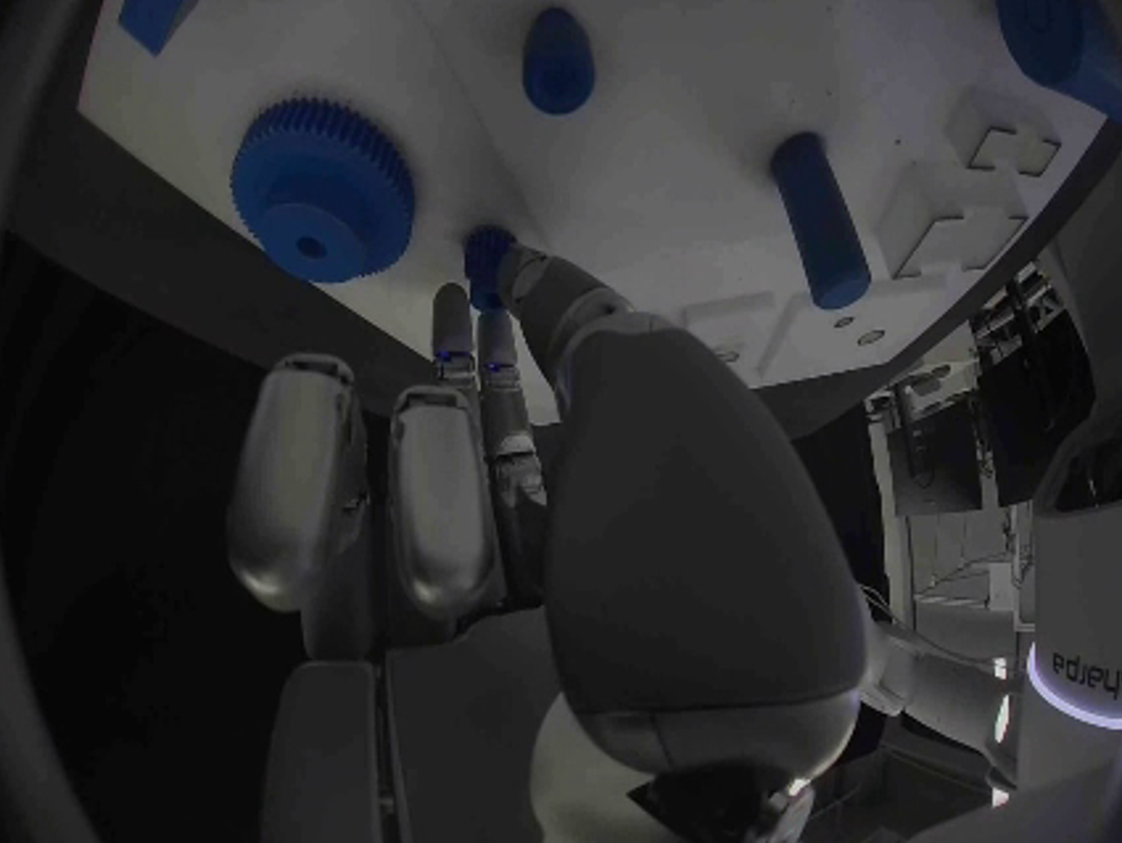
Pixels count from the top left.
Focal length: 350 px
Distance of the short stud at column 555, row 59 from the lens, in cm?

Approx. 5.0 cm.

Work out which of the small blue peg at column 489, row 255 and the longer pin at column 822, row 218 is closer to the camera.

The longer pin.

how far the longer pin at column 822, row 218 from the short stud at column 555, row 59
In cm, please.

Approx. 7.1 cm.

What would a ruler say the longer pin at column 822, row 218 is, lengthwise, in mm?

Approx. 40 mm.

